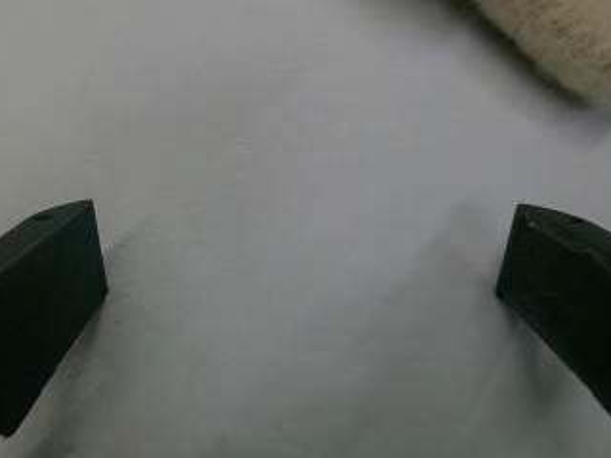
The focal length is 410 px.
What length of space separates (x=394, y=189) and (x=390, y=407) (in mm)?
52

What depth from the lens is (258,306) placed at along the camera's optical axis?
9.4 cm

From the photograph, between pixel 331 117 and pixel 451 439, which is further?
pixel 331 117

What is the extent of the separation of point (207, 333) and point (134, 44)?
9.1cm

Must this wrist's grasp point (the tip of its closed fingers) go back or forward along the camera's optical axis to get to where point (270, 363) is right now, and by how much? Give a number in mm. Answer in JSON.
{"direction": "back", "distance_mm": 24}

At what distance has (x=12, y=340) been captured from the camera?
0.188 feet

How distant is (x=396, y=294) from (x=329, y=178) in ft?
0.112

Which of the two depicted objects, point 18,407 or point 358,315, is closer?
point 18,407

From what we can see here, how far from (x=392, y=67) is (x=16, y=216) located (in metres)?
0.112

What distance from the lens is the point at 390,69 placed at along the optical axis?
12.6cm

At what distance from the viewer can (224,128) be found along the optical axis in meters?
0.113

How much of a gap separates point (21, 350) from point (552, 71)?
0.148 metres

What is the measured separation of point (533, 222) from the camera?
0.254 ft

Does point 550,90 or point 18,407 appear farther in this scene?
point 550,90

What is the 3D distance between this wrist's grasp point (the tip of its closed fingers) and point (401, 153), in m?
0.036

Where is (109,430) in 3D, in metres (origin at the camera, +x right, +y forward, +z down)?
(-0.039, 0.080, 0.041)

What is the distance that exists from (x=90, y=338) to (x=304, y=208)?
58 mm

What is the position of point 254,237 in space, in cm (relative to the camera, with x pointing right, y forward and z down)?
(-1.2, 10.0, 0.2)

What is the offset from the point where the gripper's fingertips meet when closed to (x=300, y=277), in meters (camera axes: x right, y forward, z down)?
(-0.003, -0.016, 0.005)

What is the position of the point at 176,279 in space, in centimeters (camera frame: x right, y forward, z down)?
(-3.0, 9.4, 1.2)

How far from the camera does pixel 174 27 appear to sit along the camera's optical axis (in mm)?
126

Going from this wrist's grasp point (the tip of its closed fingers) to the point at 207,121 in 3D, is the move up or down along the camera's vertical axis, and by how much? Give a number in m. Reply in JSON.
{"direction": "up", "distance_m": 0.036}

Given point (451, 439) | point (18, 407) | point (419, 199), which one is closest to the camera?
point (18, 407)

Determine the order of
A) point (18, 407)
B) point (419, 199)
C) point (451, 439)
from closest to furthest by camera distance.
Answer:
point (18, 407)
point (451, 439)
point (419, 199)

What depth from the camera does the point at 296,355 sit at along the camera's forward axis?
0.090 meters

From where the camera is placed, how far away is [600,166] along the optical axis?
0.386 feet

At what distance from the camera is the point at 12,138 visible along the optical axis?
0.105 metres
